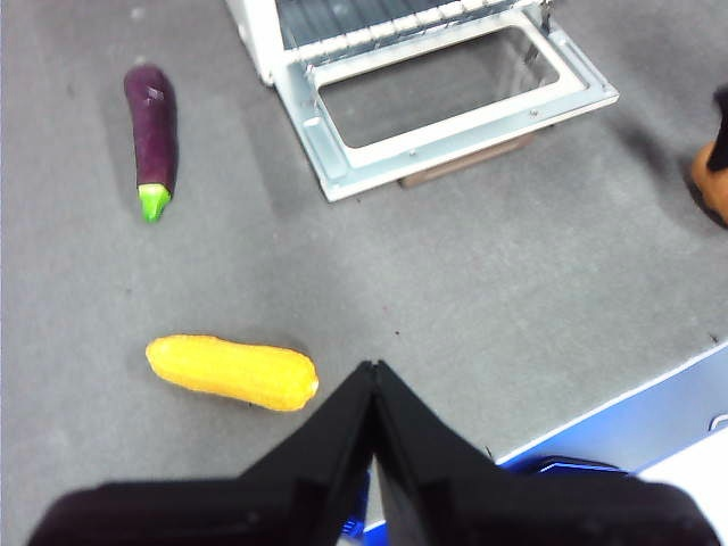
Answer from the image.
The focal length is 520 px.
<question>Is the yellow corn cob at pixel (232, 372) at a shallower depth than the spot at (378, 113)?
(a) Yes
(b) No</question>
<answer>(a) Yes</answer>
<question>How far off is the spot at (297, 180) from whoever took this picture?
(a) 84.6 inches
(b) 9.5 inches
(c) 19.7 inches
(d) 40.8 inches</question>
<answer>(c) 19.7 inches</answer>
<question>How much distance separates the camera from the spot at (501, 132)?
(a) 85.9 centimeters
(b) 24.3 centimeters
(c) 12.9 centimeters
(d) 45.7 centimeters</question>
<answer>(d) 45.7 centimeters</answer>
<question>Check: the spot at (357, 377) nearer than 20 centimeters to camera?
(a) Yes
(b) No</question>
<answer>(a) Yes</answer>
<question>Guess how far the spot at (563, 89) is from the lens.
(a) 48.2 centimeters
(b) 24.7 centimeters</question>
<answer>(a) 48.2 centimeters</answer>
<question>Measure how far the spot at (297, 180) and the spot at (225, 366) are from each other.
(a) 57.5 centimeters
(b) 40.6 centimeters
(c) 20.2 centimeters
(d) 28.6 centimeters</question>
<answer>(c) 20.2 centimeters</answer>
